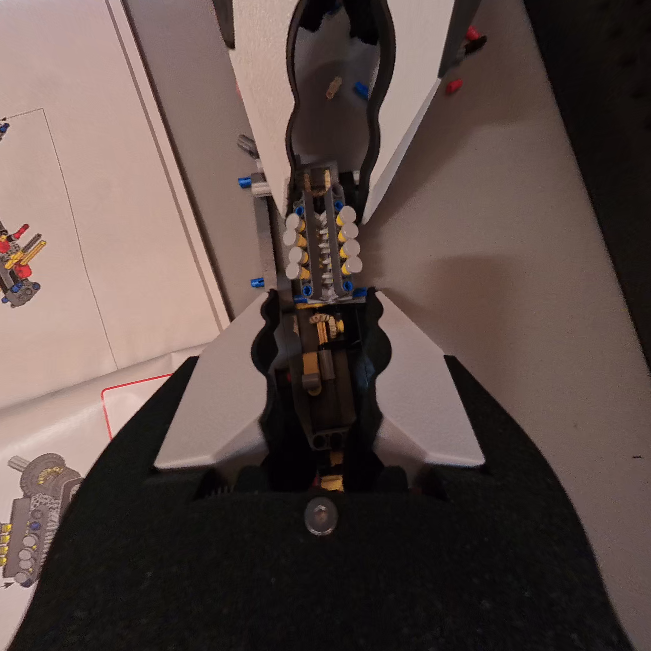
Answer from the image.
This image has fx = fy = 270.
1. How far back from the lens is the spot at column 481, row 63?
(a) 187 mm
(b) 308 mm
(a)
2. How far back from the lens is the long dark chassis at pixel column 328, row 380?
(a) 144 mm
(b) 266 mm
(a)
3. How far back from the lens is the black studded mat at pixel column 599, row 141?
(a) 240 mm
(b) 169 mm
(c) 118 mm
(b)
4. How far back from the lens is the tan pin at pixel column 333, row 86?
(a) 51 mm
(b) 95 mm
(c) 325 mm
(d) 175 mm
(d)
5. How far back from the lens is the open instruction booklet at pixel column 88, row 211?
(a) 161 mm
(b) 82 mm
(a)
